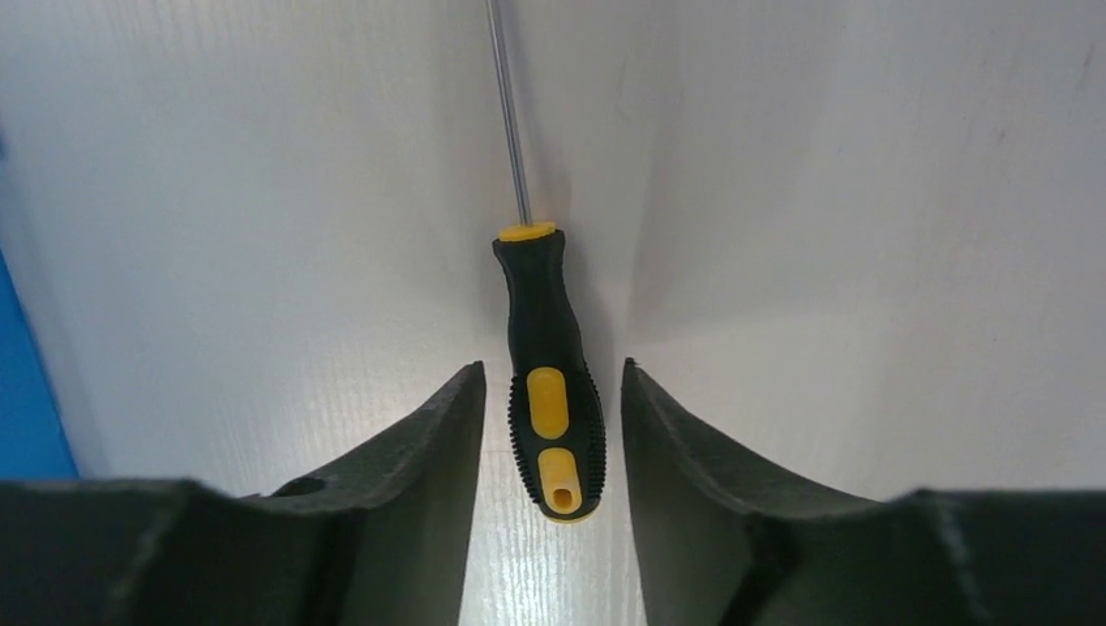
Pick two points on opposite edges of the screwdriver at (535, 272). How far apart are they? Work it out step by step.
Real size ~ 12.4 cm
Endpoints: (505, 44), (569, 522)
Size in pixels = sqrt((569 - 505)**2 + (522 - 44)**2) = 482 px
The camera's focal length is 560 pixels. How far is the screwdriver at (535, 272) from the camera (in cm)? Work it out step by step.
Distance = focal length * real size / size in pixels = 560 * 12.4 / 482 = 14.4 cm
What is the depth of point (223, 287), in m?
0.16
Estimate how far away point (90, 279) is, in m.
0.16
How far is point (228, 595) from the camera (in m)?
0.04
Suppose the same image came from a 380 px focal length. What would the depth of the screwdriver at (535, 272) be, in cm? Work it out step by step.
Distance = focal length * real size / size in pixels = 380 * 12.4 / 482 = 9.8 cm
